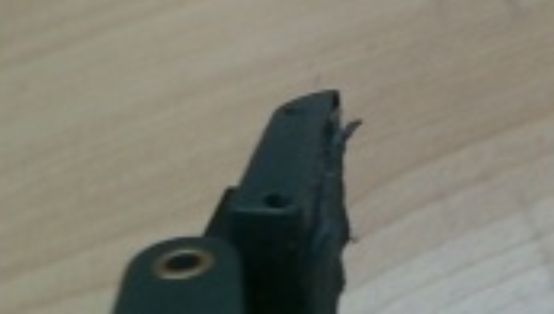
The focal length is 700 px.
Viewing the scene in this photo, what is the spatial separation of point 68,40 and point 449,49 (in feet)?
0.43

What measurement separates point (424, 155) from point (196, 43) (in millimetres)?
86

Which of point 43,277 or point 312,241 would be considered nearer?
point 312,241

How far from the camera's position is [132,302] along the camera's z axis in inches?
2.72

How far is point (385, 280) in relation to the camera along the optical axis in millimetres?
177

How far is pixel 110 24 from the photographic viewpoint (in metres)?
0.24

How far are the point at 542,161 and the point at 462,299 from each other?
0.137ft

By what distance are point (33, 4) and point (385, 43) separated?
131mm

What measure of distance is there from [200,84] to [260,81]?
20mm

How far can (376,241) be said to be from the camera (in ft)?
0.60

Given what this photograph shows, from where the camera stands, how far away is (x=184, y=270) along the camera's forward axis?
7.4 cm

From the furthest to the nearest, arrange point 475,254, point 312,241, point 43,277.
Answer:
point 43,277 → point 475,254 → point 312,241

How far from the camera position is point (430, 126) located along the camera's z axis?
0.624ft

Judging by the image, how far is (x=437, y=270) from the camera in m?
0.17

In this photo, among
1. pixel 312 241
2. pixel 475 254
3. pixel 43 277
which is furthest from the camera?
pixel 43 277

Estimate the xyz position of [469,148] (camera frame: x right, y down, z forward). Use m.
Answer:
(0.052, -0.002, 0.184)

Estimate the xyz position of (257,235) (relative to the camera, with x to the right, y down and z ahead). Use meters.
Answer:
(-0.002, 0.008, 0.078)

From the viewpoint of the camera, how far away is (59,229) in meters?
0.21

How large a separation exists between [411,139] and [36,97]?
125mm

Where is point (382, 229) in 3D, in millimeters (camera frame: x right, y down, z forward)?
(28, 19, 183)

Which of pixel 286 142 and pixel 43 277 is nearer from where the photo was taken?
pixel 286 142

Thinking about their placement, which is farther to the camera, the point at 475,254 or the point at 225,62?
the point at 225,62

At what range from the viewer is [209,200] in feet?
0.67
